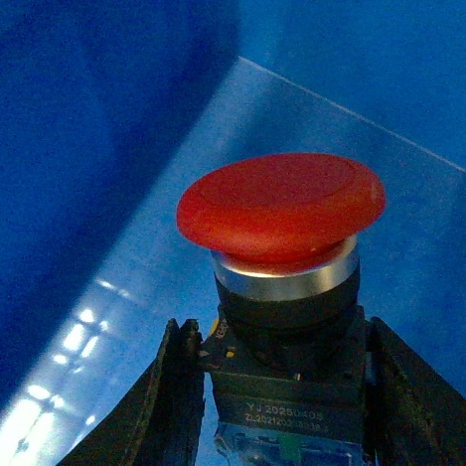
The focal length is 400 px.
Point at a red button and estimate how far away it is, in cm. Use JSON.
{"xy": [279, 208], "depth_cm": 6.8}
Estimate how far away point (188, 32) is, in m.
0.26
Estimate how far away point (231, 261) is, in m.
0.07
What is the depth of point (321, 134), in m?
0.30
